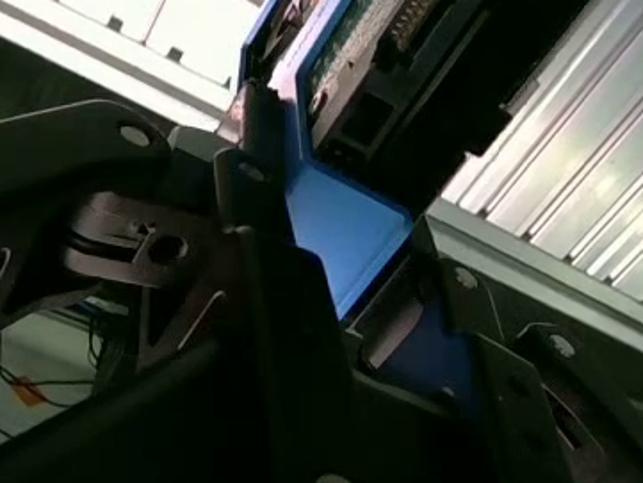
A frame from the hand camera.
For this image, determine the depth of the surface at <301, 307>. Measure in inches.
Answer: 3.5
How far into the scene is the surface at <426, 384>, counting from the camera (inches)?
Answer: 4.4
If I drew a straight line from the surface at <456, 230> to the surface at <63, 72>, how long would it be (inches)?
Answer: 38.2
Work out which of the surface at <89, 166> and the surface at <456, 230> is closer to the camera.
Answer: surface at <89, 166>
Seen from the camera, which is farther off, the surface at <303, 357> or the surface at <63, 72>?
Answer: surface at <63, 72>
Let me check the distance from the surface at <139, 9> to the surface at <89, 166>. Measure in inches.
Answer: 13.7
Report the depth value at the surface at <139, 9>. Measure in inches.
Answer: 16.1
